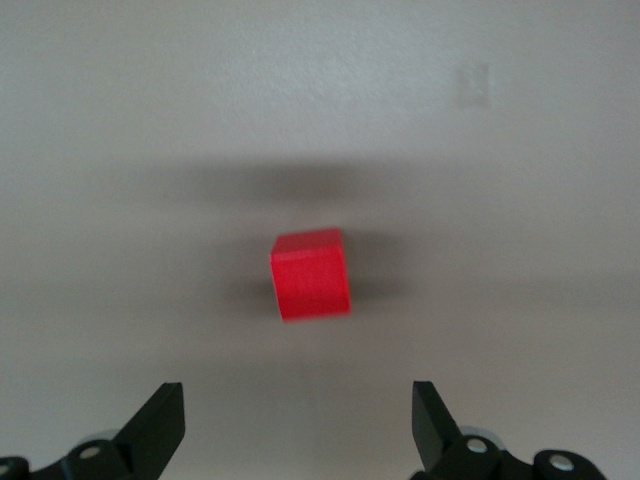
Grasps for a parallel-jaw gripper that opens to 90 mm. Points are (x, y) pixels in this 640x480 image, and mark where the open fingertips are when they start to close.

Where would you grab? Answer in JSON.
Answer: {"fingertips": [[264, 275], [359, 263]]}

